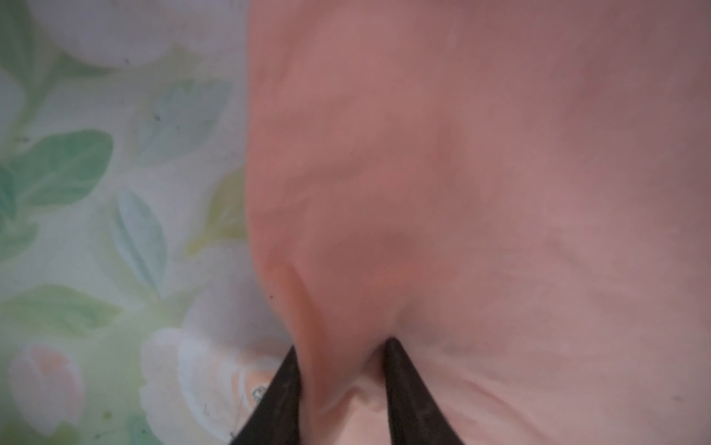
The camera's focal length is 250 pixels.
How far is the point at (220, 179) from where the picture was taken? Roughly is fine. Say it as you would aloud. Nine centimetres
Is the point at (517, 309) out past 5.3 centimetres from the camera? Yes
Find the depth of the point at (298, 252). Roughly is fine. Say it as you would aloud. Nine centimetres
Quick one: depth of the point at (571, 390)? Roughly is fine. Say it as you would aloud. Nine centimetres
How far from the camera would you say the point at (53, 284) is? Roughly is fine. Say it as you would aloud. Ten centimetres
distance from camera to the point at (136, 247)? Roughly is fine. Say it as you would aloud. Nine centimetres
For this image, determine the depth of the point at (604, 260). Roughly is fine. Say it as you would aloud. Nine centimetres
